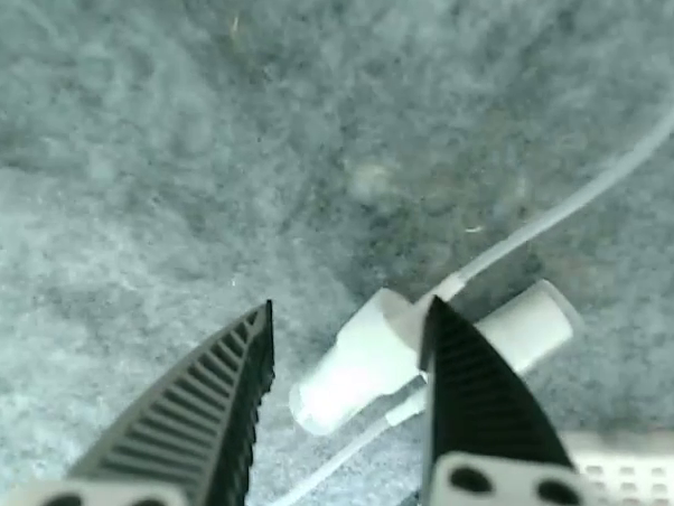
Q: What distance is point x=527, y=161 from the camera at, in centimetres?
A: 12.1cm
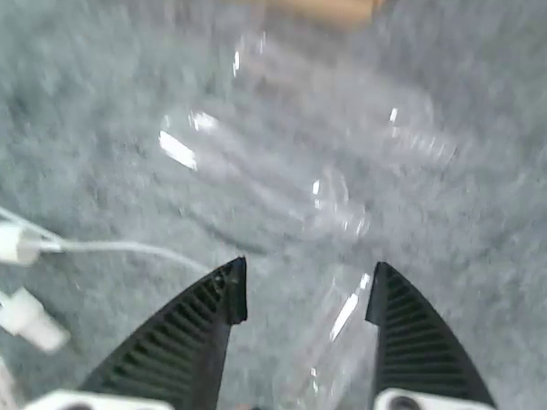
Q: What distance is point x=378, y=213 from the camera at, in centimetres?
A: 23.4cm
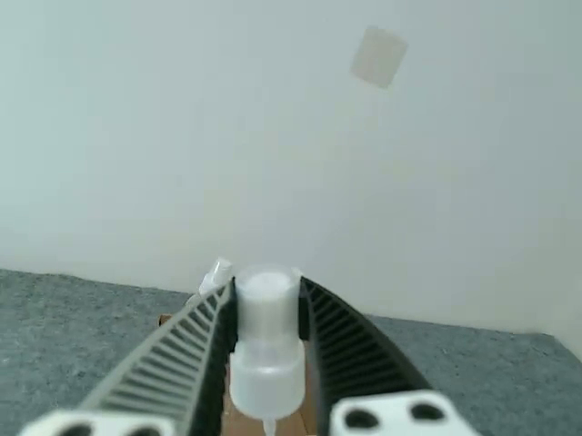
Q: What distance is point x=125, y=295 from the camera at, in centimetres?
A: 46.5cm
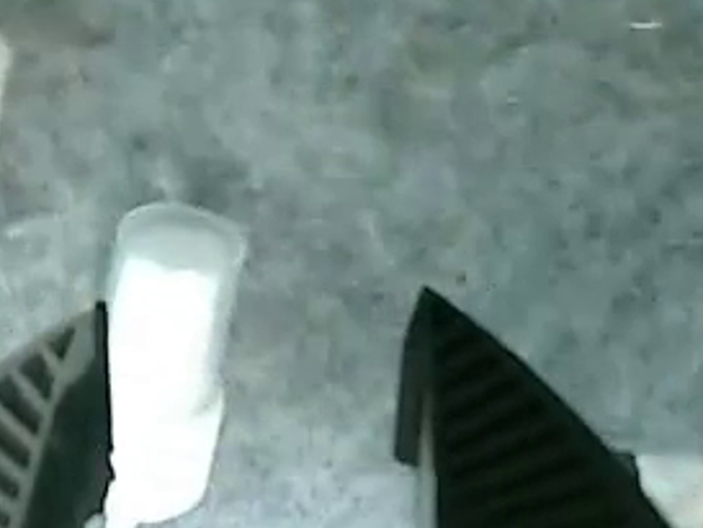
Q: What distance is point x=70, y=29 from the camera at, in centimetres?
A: 14.2cm
